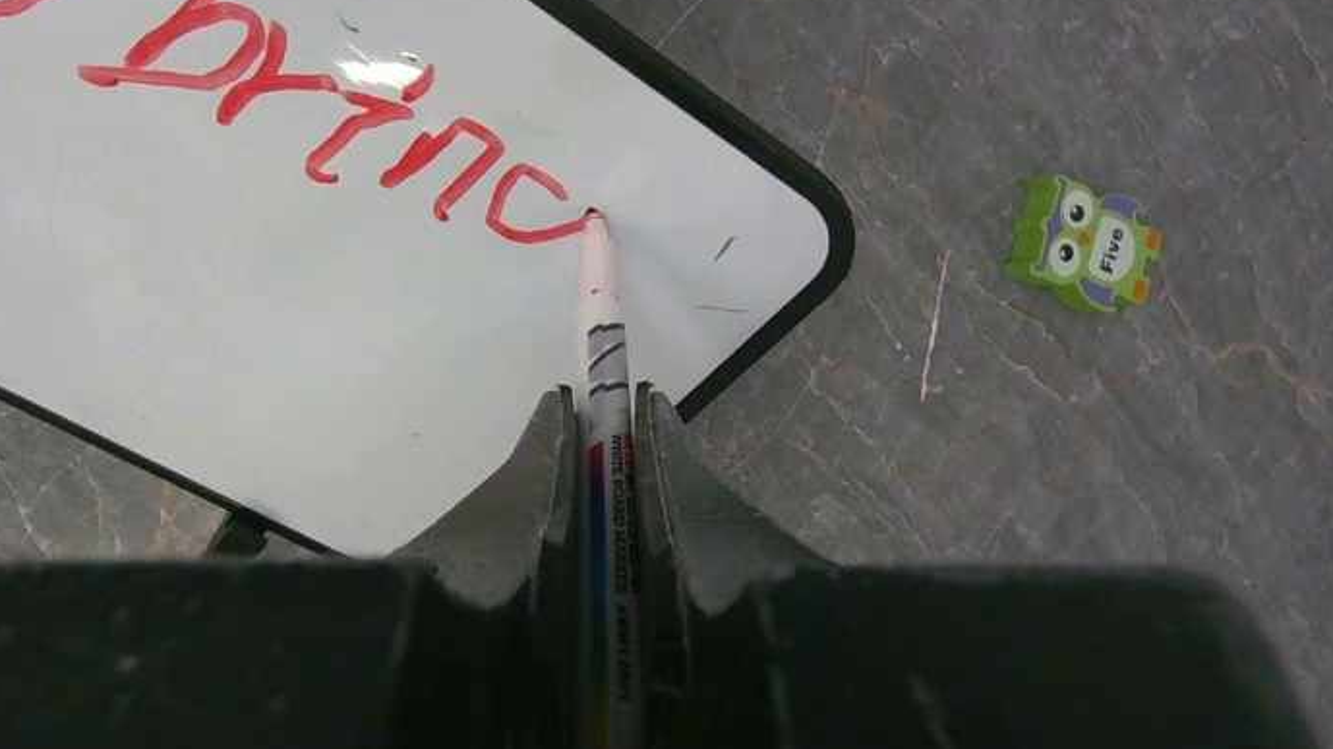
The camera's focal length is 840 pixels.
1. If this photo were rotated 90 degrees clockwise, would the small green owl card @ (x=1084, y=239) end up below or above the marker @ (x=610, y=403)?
below
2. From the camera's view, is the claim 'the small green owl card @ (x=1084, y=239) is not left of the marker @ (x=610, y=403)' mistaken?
no
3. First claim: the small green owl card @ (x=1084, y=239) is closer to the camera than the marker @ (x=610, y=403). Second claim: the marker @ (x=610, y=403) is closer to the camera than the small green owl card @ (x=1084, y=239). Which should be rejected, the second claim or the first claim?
the first claim
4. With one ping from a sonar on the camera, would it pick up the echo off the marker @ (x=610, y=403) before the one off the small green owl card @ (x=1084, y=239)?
yes
